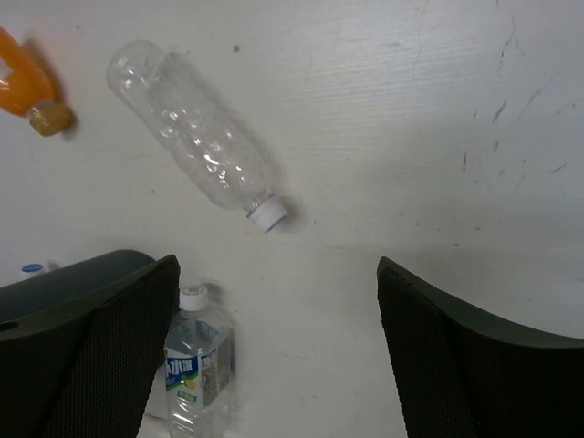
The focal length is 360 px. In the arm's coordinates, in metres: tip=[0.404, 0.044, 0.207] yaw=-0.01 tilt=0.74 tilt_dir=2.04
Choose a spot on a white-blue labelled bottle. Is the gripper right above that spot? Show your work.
White-blue labelled bottle: pixel (194, 370)
Where the gripper would land: (369, 194)
Offset right in the picture ≈ -0.161 m
Offset up in the picture ≈ -0.192 m
Picture right, in the arm's axes = (cos(yaw), sin(yaw)) = (cos(-0.01), sin(-0.01)) = (1.000, -0.010)
Picture up, in the arm's axes = (-sin(yaw), cos(yaw)) = (0.010, 1.000)
Move = offset right · picture right + offset up · picture up = -0.161 · (1.000, -0.010) + (-0.192) · (0.010, 1.000) = (-0.163, -0.190) m
Goal = tip + move = (0.404, 0.044) + (-0.163, -0.190) = (0.241, -0.146) m
Distance to move = √((-0.163)² + (-0.190)²) = 0.250 m
Lined up (within 0.02 m)? 0.250 ≥ 0.02, so no
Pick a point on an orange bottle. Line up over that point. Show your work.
Orange bottle: pixel (27, 84)
Where the gripper would land: (369, 194)
Offset right in the picture ≈ -0.376 m
Offset up in the picture ≈ 0.104 m
Picture right, in the arm's axes = (cos(yaw), sin(yaw)) = (cos(-0.01), sin(-0.01)) = (1.000, -0.010)
Picture up, in the arm's axes = (-sin(yaw), cos(yaw)) = (0.010, 1.000)
Move = offset right · picture right + offset up · picture up = -0.376 · (1.000, -0.010) + 0.104 · (0.010, 1.000) = (-0.375, 0.108) m
Goal = tip + move = (0.404, 0.044) + (-0.375, 0.108) = (0.029, 0.152) m
Distance to move = √((-0.375)² + 0.108²) = 0.390 m
Lined up before moving (within 0.02 m)? 0.390 ≥ 0.02, so no
